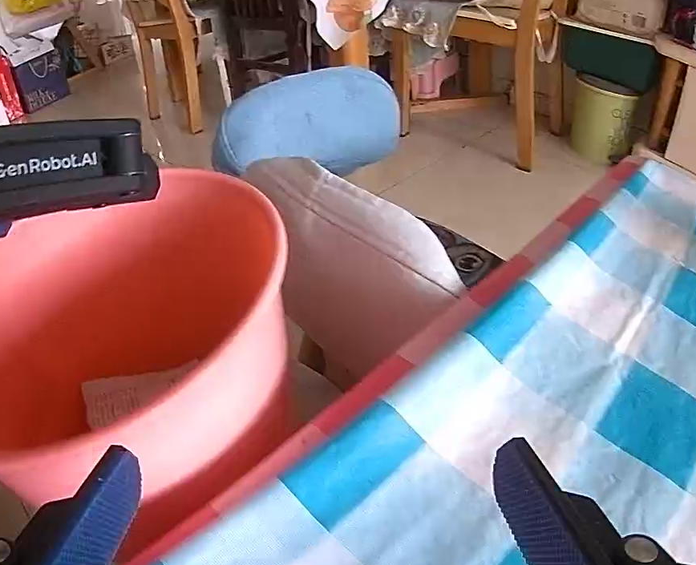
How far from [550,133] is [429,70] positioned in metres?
0.47

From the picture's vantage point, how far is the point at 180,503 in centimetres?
19.3

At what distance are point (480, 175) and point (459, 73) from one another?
690mm

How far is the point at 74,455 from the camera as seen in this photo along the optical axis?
0.14 metres

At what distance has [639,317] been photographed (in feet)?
0.82

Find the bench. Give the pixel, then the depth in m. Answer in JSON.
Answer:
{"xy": [604, 354], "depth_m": 0.231}

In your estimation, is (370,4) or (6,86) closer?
(370,4)

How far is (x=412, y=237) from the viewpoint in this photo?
29.5 cm

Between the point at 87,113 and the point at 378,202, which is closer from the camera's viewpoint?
the point at 378,202

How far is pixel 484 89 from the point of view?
175.8 cm

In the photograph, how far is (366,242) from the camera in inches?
12.12

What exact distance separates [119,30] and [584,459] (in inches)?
143.47

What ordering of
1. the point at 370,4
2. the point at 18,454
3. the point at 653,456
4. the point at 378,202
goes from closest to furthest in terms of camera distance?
the point at 18,454, the point at 653,456, the point at 378,202, the point at 370,4

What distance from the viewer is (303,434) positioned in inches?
8.05

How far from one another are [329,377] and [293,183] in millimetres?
201

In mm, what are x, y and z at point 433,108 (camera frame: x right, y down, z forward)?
(306, -617, 1651)

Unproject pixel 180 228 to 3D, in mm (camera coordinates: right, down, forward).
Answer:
(-105, -35, 296)

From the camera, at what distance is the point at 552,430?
0.20 metres
